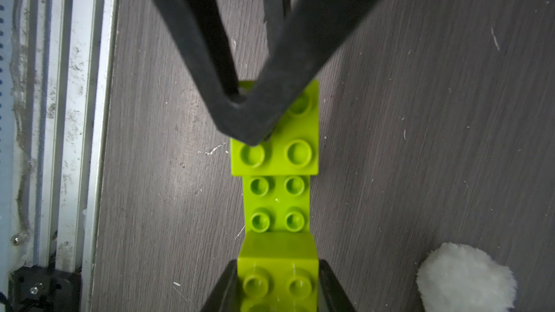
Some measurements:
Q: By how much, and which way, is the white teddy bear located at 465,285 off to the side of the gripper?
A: 15.6 centimeters right
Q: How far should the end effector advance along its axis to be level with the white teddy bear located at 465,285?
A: 4.8 centimeters
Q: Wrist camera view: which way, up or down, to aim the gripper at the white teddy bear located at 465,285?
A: down
